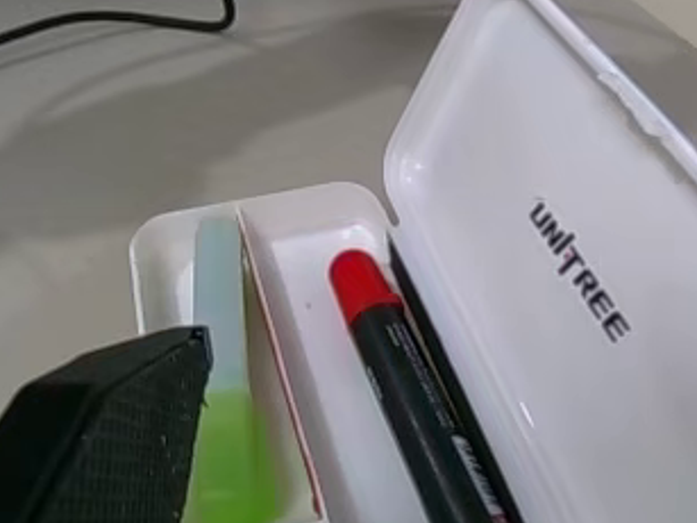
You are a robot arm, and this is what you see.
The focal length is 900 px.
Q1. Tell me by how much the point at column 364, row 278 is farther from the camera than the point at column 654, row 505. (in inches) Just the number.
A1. 3.7

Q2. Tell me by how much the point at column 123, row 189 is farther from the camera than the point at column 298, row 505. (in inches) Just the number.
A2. 4.4

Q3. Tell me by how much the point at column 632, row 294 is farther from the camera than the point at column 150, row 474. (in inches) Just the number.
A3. 4.9

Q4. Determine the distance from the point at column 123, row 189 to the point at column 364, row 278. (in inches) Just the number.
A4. 4.7

